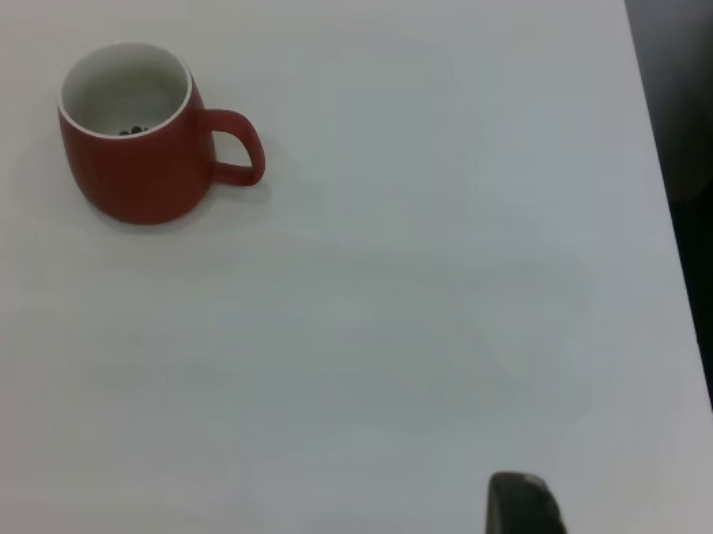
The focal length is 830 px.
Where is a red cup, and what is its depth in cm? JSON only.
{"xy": [143, 162], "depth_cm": 50.1}
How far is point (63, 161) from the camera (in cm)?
58.5
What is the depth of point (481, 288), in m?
0.542
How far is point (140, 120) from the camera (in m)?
0.577
